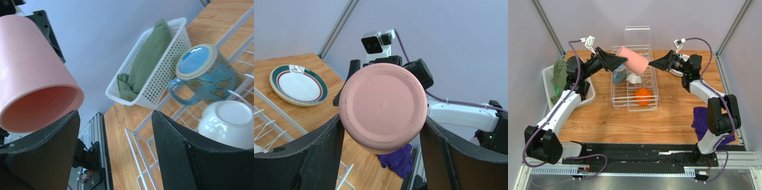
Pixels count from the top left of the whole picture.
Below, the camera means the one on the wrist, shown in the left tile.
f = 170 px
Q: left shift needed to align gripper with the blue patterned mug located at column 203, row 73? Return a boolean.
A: False
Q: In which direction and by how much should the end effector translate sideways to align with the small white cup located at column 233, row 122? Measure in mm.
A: Right: 179 millimeters.
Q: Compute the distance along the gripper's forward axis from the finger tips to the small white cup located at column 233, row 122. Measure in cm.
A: 4.9 centimeters.
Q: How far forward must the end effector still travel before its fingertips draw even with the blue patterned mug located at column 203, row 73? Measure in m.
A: 0.134 meters.
